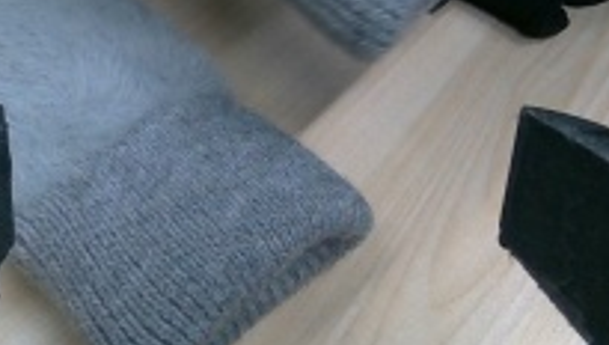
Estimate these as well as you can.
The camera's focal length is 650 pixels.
nearest to cam (pixel (54, 34)|pixel (568, 19)): pixel (54, 34)
pixel (31, 150) camera distance (meters): 0.17
depth to pixel (164, 292) (meters): 0.15
camera depth of pixel (120, 105) (meters): 0.18
